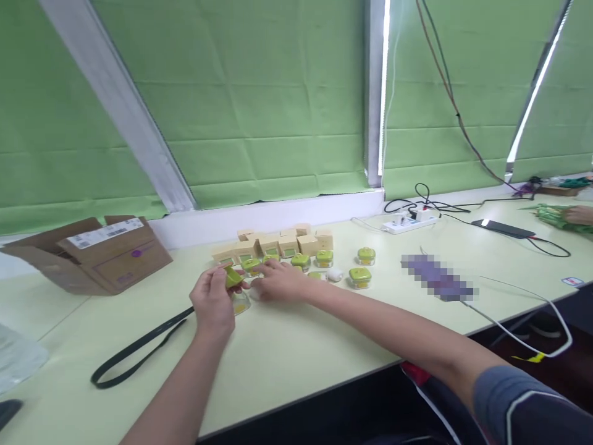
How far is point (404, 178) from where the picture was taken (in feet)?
2.606

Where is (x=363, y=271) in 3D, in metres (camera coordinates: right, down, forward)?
(0.149, 0.145, 0.419)

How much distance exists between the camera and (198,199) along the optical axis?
0.808 m

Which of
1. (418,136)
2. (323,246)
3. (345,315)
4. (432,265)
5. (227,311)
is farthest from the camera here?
(418,136)

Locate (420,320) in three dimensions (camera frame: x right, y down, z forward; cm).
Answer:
(16.1, 17.0, 23.4)

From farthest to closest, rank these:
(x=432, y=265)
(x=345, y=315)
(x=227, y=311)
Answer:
(x=432, y=265) > (x=227, y=311) > (x=345, y=315)

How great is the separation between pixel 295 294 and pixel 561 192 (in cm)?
144.7

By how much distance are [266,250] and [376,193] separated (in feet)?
1.786

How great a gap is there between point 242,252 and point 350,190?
1.830 feet

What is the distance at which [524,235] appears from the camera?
0.509m

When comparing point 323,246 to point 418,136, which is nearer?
point 323,246

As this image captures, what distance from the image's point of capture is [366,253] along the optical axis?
1.625ft

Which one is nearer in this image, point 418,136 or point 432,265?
point 432,265

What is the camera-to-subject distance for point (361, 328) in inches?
10.68

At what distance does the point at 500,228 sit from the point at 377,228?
0.427 metres

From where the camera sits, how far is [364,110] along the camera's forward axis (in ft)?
2.314

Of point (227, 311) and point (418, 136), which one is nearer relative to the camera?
point (227, 311)

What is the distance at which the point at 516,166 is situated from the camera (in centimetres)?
82.5

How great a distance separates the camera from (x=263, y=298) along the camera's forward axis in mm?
442

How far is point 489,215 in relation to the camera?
0.679m

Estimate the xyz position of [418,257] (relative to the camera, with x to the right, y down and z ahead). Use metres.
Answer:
(0.302, 0.117, 0.447)

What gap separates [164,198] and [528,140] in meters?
1.614

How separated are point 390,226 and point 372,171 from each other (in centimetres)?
33.8
